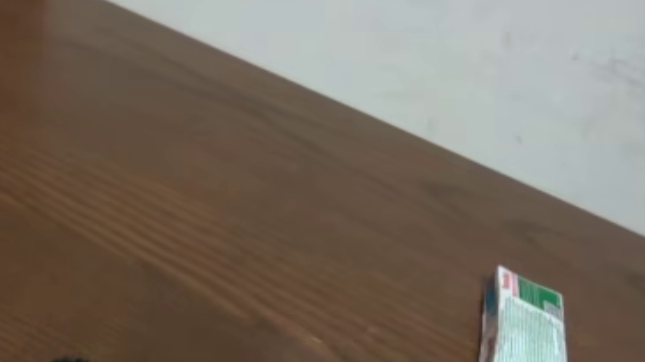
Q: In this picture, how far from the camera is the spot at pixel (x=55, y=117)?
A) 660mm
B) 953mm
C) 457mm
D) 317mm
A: C)
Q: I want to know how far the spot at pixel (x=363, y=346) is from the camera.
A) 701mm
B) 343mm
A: B)
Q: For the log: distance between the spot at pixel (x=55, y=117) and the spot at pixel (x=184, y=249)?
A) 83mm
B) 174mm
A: B)
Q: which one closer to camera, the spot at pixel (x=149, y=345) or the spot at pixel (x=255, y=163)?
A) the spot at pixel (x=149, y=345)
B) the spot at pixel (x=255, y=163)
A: A)
